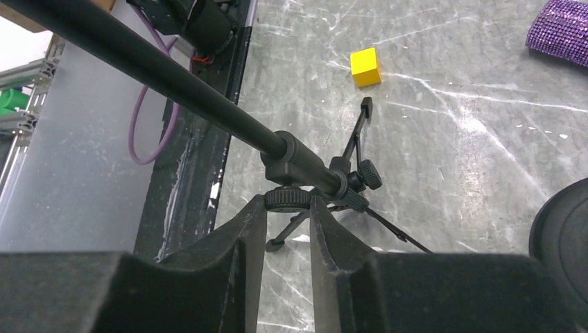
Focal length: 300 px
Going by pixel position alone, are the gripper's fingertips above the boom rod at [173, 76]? no
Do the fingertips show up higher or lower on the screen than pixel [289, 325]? higher
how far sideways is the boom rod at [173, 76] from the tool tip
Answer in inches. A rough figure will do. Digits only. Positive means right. -1
